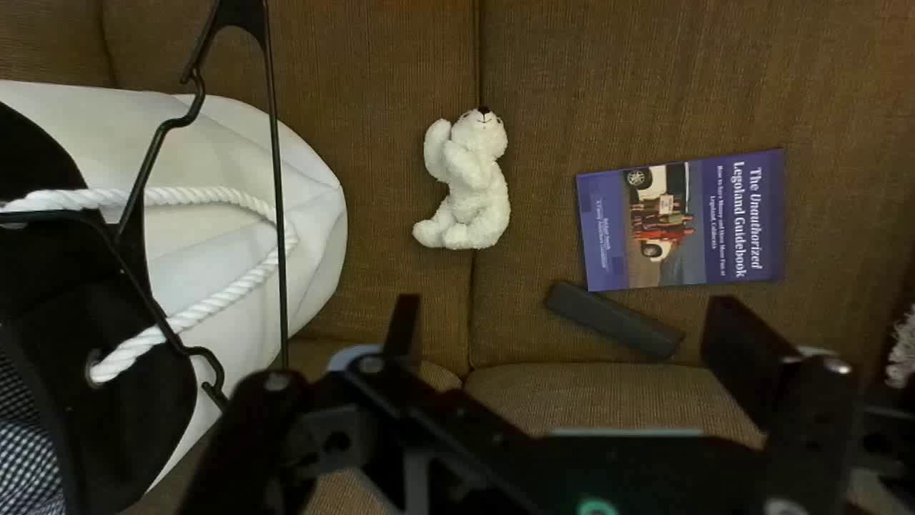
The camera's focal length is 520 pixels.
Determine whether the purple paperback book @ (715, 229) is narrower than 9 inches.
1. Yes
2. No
1. Yes
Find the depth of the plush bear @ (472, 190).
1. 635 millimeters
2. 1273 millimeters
1. 635 millimeters
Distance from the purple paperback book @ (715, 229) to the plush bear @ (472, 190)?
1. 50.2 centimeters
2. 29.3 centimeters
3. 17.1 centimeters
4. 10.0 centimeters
2. 29.3 centimeters
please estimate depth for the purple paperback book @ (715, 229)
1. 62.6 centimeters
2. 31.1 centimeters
1. 62.6 centimeters
